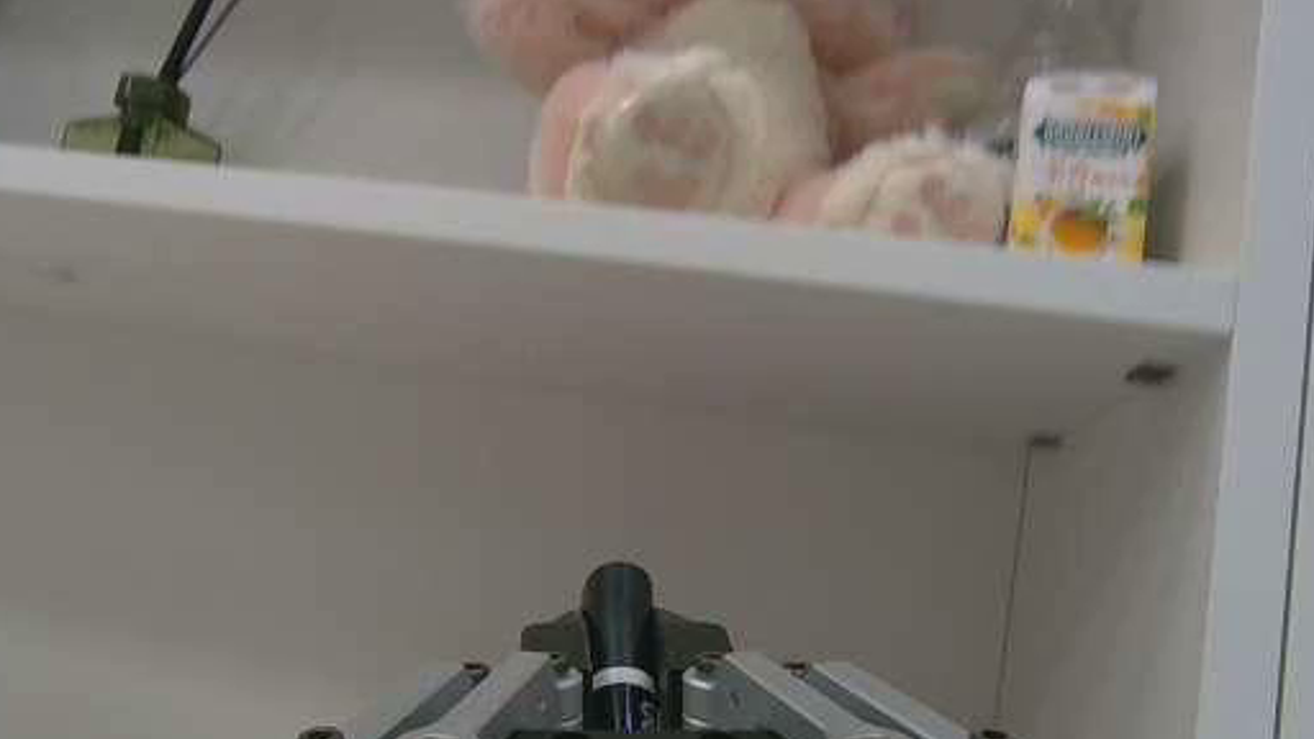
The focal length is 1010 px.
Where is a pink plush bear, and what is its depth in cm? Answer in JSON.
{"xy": [717, 60], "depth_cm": 31.2}
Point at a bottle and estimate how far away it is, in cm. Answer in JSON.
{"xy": [1063, 34], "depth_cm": 40.2}
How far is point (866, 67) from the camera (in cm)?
45.6
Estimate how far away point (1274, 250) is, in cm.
26.7
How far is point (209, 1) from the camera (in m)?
0.571
